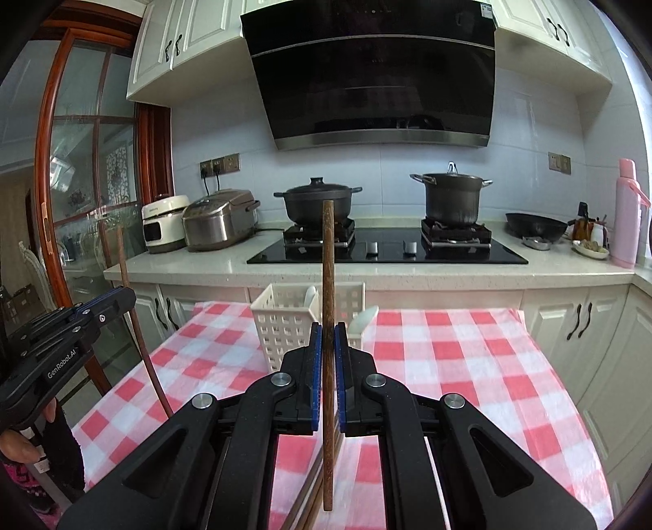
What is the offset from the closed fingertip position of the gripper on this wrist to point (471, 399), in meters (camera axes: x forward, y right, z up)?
(0.161, 0.211, -0.155)

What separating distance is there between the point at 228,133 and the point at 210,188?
0.310 m

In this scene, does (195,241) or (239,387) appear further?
(195,241)

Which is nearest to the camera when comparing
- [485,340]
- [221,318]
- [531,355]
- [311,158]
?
[531,355]

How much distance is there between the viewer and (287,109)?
0.832m

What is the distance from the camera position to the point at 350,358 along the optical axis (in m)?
0.097

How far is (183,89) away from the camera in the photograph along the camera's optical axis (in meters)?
0.887

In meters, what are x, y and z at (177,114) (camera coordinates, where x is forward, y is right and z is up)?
(1.070, -0.883, 0.912)

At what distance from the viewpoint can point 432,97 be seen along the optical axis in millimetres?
708

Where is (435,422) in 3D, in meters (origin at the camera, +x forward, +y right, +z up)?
(0.065, 0.034, -0.049)

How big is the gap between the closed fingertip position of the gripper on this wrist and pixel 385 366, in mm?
310

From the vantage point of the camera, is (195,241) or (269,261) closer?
(269,261)

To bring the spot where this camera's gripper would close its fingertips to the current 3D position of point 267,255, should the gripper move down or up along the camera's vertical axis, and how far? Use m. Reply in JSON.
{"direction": "up", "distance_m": 0.081}

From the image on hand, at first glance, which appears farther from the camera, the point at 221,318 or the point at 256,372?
the point at 221,318

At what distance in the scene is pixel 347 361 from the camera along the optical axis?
0.092 m

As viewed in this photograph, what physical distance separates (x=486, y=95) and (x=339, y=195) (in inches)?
28.18

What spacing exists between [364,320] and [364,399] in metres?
0.245

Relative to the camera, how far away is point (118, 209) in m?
1.053

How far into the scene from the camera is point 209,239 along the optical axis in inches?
33.84

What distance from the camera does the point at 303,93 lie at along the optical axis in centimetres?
77.2

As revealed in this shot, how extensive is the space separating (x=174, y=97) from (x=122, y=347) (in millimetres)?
1524

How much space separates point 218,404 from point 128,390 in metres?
0.468

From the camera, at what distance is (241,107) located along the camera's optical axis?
101.4 centimetres

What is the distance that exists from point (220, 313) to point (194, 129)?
1.111 metres

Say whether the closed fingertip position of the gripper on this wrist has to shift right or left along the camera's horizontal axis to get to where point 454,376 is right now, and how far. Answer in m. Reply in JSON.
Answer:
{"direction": "right", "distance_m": 0.205}

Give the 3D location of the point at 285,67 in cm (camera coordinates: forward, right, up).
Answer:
(69.1, -15.6, 73.7)

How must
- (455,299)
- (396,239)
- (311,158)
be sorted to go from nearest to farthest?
(455,299), (396,239), (311,158)
